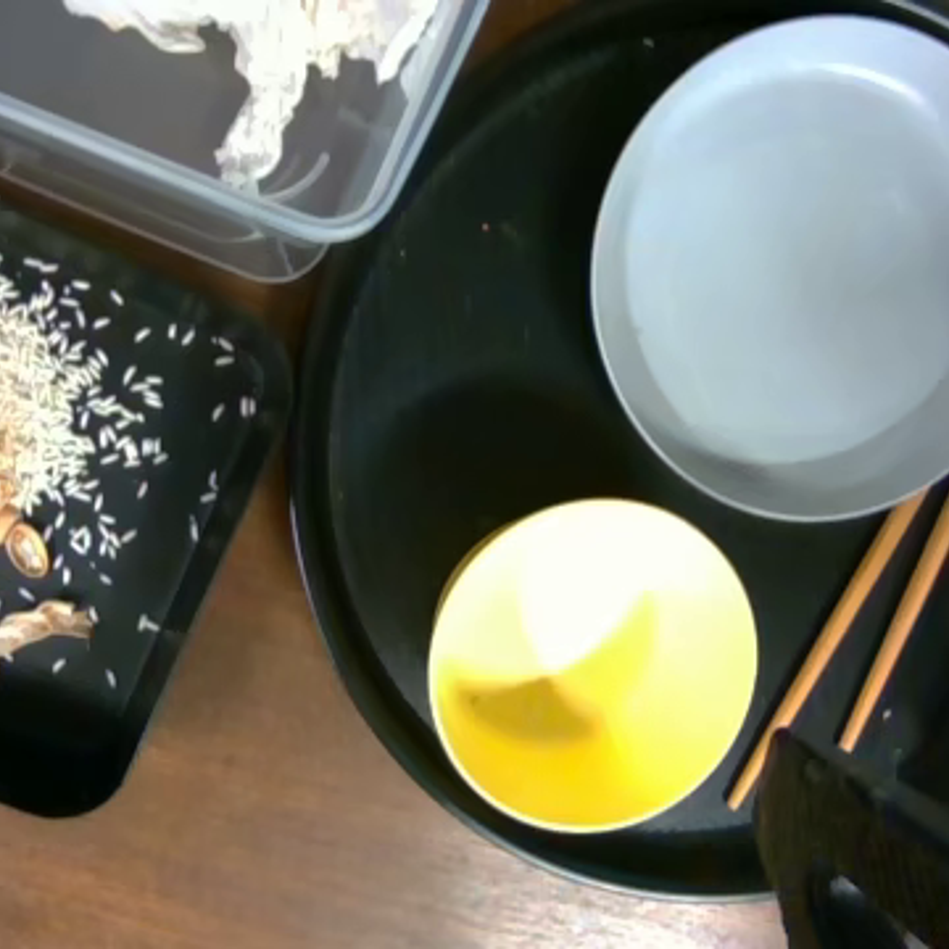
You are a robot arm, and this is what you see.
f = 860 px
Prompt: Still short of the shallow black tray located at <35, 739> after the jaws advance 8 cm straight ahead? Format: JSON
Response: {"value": true}

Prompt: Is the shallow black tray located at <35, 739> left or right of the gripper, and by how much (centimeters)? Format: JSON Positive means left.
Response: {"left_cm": 12.0}

